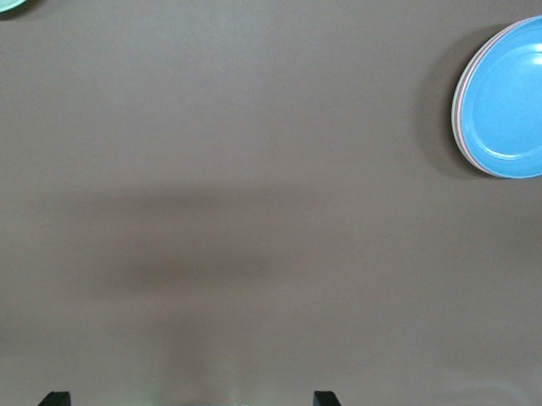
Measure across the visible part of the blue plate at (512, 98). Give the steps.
Real size: about 18.6 cm
Edge pixels: (502, 31), (502, 177)
Apparent size = 177 - 31 = 146 px
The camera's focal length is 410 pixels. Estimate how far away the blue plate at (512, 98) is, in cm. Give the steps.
Depth = focal length * real size / apparent size = 410 * 18.6 / 146 = 52.2 cm
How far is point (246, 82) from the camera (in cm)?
52.5
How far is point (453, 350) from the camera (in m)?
0.69
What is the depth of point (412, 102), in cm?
54.3
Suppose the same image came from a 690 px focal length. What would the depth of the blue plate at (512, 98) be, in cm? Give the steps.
Depth = focal length * real size / apparent size = 690 * 18.6 / 146 = 87.9 cm
